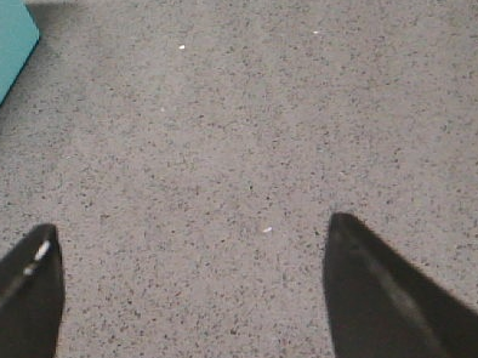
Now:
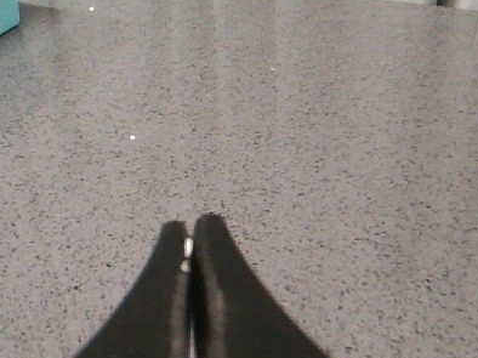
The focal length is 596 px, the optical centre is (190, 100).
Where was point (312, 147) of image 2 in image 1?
[384, 134]
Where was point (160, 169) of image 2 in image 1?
[243, 200]
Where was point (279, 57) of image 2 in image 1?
[318, 13]
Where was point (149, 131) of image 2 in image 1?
[216, 152]
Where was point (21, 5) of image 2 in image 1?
[32, 9]
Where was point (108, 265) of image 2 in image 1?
[232, 330]
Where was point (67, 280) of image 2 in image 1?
out of view
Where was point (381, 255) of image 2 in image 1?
out of view
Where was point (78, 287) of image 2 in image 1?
out of view
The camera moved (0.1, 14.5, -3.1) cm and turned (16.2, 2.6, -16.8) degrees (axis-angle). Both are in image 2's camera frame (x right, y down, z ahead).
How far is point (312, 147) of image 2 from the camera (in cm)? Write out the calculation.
Same point in image 1: (384, 134)
Lens distortion: small
Without the rotation = (384, 134) rotated by (-16.2, -2.6, 16.8) degrees = (323, 362)
Shift in y = 362 - 147 = 215 px
Pixels from centre = 362 - 100 = 262 px
Depth = (focal length × move down - pixels from centre × move ahead) / shift = (596 × 14.5 - 262 × (-3.1)) / 215 = (8642 - (-812.2)) / 215 = 9454.2 / 215 = 44.0 cm
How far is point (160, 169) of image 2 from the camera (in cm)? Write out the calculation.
Same point in image 1: (243, 200)
Lens distortion: small
Without the rotation = (243, 200) rotated by (-16.2, -2.6, 16.8) degrees = (160, 393)
Shift in y = 393 - 169 = 224 px
Pixels from centre = 393 - 100 = 293 px
Depth = (focal length × move down - pixels from centre × move ahead) / shift = (596 × 14.5 - 293 × (-3.1)) / 224 = (8642 - (-908.3)) / 224 = 9550.3 / 224 = 42.6 cm
